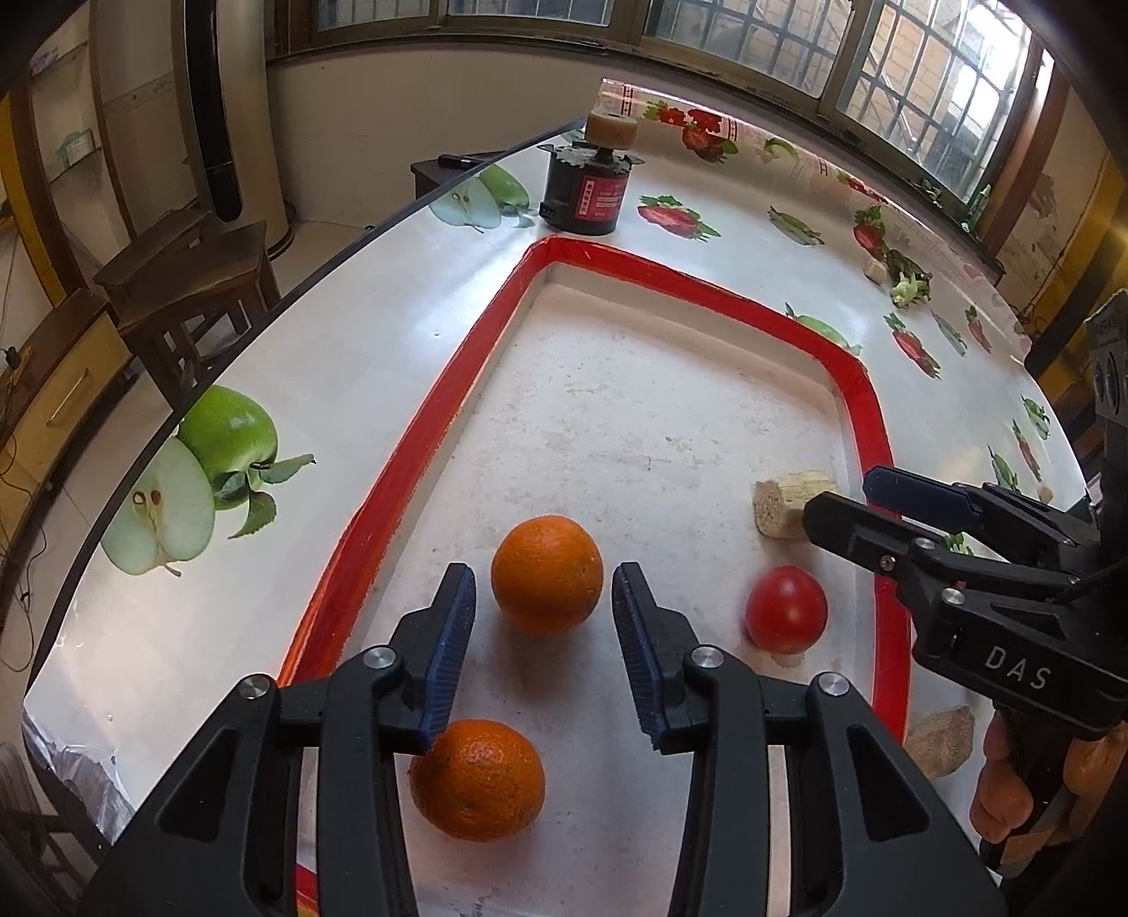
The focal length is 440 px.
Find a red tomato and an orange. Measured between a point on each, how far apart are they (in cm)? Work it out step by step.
Red tomato: pixel (785, 618), depth ≈ 12.3 cm
Orange: pixel (546, 574), depth ≈ 11.6 cm
Gap in the image plane ≈ 8.3 cm
Depth gap = 12.3 − 11.6 = 0.7 cm
Straight-line distance = √(gap in the image plane² + depth gap²) = √(8.3² + 0.7²) = 8.3 cm
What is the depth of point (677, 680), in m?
0.073
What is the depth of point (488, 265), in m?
0.241
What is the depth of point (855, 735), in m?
0.051
